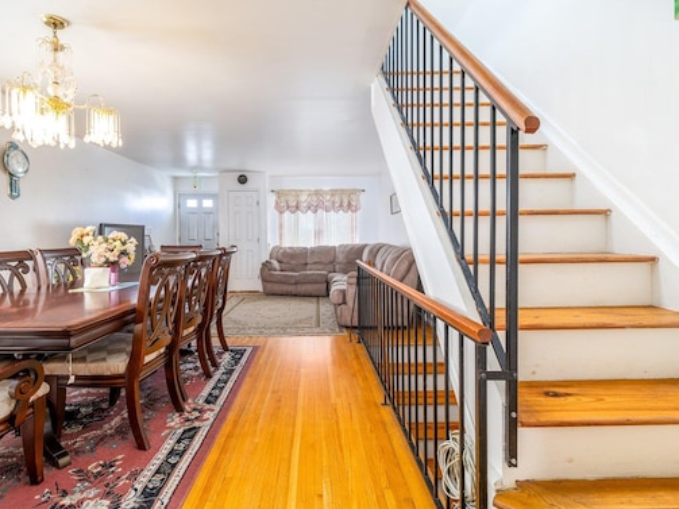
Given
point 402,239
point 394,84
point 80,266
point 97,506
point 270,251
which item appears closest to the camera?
point 97,506

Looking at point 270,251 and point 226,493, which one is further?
point 270,251

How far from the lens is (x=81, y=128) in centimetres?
401

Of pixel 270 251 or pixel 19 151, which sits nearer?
pixel 19 151

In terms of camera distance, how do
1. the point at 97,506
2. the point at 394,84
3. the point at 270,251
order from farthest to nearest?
the point at 270,251, the point at 394,84, the point at 97,506

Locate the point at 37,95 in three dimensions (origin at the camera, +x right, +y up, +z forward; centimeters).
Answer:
(-167, 88, 190)

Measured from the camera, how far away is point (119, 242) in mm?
2462

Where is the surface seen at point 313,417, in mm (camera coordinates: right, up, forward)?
(-155, -928, 2129)

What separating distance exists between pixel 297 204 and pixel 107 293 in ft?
17.9

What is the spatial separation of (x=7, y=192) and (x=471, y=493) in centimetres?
425

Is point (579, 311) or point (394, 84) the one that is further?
point (394, 84)

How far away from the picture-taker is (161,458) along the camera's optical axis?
5.58ft

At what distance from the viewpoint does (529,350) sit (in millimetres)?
1335

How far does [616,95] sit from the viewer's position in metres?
1.80

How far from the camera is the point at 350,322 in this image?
157 inches

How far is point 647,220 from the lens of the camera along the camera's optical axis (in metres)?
1.67

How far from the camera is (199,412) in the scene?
7.06 feet

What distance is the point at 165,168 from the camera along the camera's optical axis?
6.47 metres

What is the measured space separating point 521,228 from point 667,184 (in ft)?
1.74

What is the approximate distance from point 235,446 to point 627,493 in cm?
152

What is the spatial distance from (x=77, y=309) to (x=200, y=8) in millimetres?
1680

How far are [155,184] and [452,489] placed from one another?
268 inches

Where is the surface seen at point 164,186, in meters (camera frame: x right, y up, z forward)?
(-3.45, 1.33, 6.98)
